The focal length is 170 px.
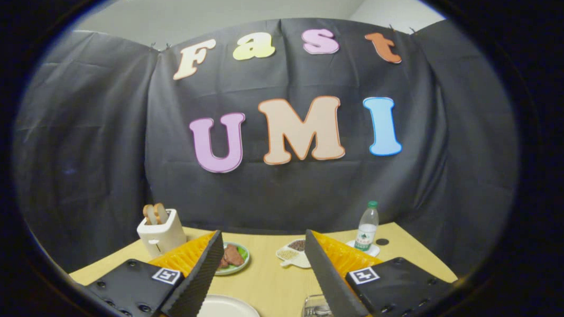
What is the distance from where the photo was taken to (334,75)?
74.1 cm

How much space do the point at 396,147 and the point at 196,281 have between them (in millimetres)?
876

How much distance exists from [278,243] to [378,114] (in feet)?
2.591

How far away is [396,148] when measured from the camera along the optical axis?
2.279 ft

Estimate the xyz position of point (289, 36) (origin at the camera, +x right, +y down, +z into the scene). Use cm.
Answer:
(6.2, -82.8, 77.1)

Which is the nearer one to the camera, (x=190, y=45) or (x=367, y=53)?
(x=367, y=53)

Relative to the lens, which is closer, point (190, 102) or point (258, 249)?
point (258, 249)

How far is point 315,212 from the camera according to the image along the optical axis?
74.5 centimetres

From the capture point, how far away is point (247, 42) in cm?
80.0

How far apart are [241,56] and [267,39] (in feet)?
0.691

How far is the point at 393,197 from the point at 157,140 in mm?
1330

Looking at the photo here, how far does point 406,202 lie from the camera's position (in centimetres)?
67.8

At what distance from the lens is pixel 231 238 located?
2.157 feet

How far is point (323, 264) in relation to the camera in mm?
89

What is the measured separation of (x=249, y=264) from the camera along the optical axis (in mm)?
477

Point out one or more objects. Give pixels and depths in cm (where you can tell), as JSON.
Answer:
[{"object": "water bottle", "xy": [367, 226]}, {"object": "wooden table", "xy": [274, 285], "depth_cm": 37.0}, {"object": "white toaster", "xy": [160, 232], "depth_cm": 38.8}, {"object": "wire cutlery holder", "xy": [315, 314]}]

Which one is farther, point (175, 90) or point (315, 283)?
point (175, 90)

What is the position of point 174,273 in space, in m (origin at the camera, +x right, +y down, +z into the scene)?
(-0.053, 0.066, 0.054)
